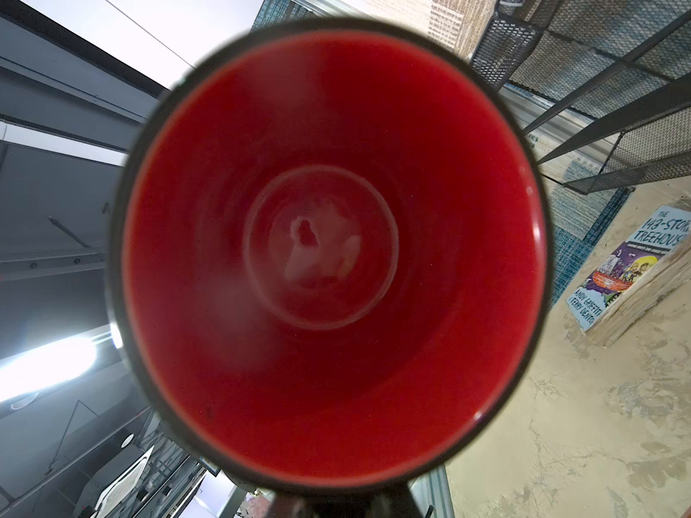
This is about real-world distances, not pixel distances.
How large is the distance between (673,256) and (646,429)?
203 millimetres

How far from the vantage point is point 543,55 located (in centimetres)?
49.6

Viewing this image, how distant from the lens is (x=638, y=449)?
33.7 centimetres

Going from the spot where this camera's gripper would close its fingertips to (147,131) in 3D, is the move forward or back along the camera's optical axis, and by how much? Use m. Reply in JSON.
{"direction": "back", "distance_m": 0.041}

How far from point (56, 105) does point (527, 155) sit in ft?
8.438

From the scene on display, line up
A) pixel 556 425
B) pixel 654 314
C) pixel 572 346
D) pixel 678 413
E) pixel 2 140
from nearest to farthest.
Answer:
pixel 678 413 → pixel 654 314 → pixel 556 425 → pixel 572 346 → pixel 2 140

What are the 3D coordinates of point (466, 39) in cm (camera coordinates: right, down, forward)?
(23.8, -40.4, 57.0)

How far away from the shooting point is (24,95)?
61.19 inches

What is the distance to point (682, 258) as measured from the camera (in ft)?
1.230

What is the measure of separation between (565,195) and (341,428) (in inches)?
30.61

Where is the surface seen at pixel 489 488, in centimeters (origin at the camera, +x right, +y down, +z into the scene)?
(24.9, 37.2, 51.3)

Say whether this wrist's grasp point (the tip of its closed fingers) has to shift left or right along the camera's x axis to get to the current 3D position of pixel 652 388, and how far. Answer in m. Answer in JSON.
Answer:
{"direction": "right", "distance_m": 0.371}

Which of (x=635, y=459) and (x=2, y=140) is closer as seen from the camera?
(x=635, y=459)

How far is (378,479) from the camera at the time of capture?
60mm

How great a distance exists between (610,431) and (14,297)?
300.6 cm

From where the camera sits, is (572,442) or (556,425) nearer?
(572,442)

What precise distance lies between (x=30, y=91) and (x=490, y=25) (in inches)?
93.78

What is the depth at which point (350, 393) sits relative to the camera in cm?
8.8

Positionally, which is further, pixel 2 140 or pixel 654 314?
pixel 2 140

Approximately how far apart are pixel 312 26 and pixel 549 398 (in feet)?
2.026

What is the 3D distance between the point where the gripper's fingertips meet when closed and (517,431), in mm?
573

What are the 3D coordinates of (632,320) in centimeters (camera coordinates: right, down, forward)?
(40.4, 8.2, 41.9)

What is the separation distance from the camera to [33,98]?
5.243 feet

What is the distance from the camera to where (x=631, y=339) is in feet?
1.360

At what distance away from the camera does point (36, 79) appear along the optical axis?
1.570m

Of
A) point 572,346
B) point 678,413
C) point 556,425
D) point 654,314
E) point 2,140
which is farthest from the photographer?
point 2,140

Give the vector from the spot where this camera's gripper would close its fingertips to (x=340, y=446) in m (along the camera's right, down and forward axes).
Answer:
(0.001, -0.007, -0.025)
